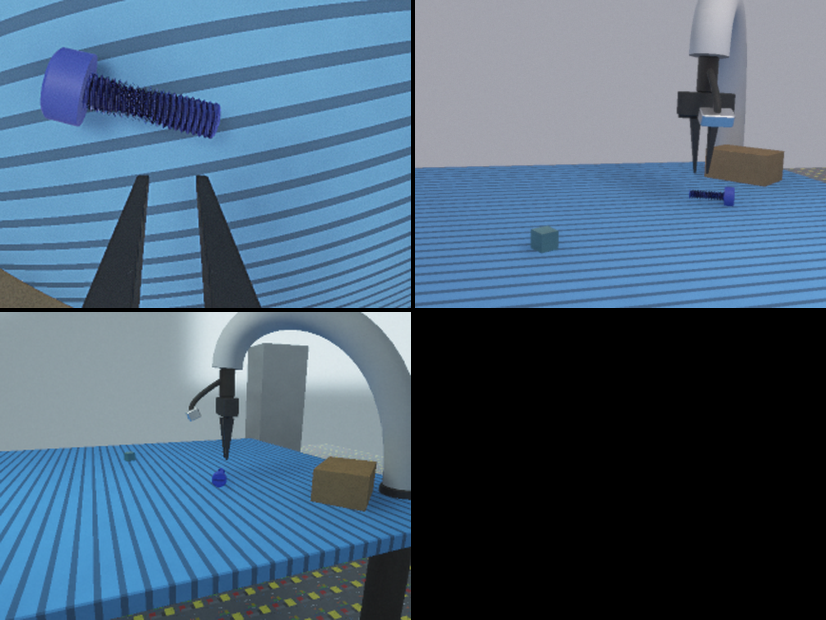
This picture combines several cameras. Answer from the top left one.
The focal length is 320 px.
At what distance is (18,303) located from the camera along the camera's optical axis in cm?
24.6

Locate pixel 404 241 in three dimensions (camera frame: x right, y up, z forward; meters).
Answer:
(0.216, -0.101, 0.291)

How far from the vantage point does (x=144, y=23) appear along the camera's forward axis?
152mm

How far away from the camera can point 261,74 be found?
0.174 metres

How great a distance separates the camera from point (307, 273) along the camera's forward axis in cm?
29.0

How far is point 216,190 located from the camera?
0.711 feet

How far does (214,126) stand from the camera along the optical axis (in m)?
0.158

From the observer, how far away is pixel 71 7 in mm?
142

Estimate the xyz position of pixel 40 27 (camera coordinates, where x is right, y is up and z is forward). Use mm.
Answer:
(-90, 67, 145)

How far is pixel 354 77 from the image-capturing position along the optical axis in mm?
181

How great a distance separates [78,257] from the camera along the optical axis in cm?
24.7

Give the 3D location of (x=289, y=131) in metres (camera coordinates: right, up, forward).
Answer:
(0.054, 0.013, 0.197)
